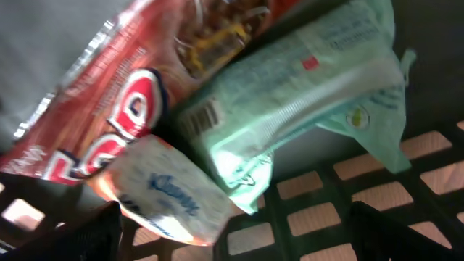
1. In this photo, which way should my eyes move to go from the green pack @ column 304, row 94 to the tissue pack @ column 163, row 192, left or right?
left
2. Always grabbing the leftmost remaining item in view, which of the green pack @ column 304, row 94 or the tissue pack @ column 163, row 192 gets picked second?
the green pack
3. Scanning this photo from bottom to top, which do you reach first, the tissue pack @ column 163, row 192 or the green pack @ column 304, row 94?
the tissue pack
